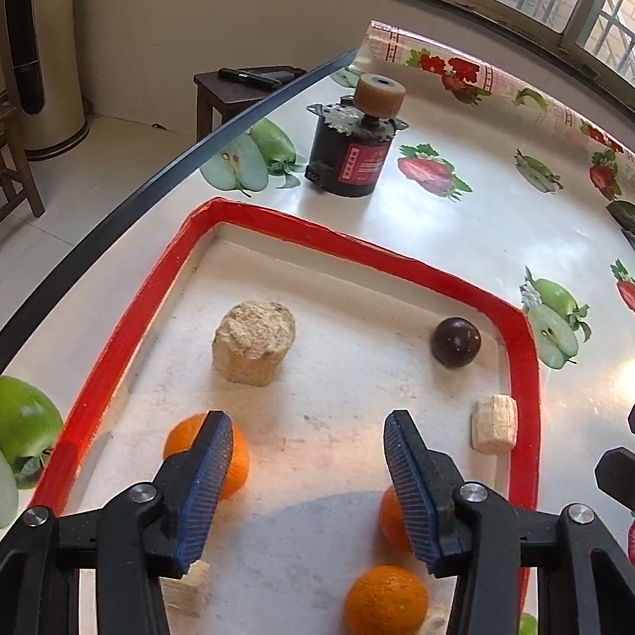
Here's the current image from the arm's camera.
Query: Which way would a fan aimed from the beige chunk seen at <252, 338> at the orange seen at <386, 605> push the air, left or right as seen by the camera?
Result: right
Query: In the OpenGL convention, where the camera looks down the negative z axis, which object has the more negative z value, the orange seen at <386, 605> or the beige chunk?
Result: the beige chunk
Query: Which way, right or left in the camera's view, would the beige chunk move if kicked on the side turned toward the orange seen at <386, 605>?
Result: left
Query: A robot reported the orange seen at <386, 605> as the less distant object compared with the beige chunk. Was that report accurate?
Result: yes
